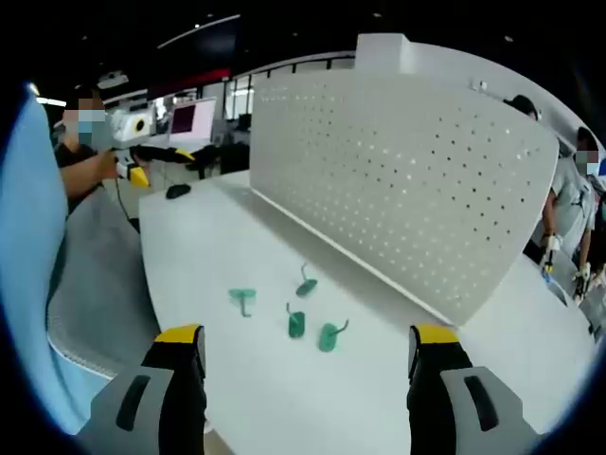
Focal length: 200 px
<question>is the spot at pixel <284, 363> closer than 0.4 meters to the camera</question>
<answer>yes</answer>
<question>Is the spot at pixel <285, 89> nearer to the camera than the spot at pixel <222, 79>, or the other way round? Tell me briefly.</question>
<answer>Looks like the spot at pixel <285, 89>.</answer>
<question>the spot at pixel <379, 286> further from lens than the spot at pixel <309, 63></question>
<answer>no</answer>
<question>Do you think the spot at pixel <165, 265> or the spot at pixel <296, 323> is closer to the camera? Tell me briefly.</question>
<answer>Looks like the spot at pixel <296, 323>.</answer>
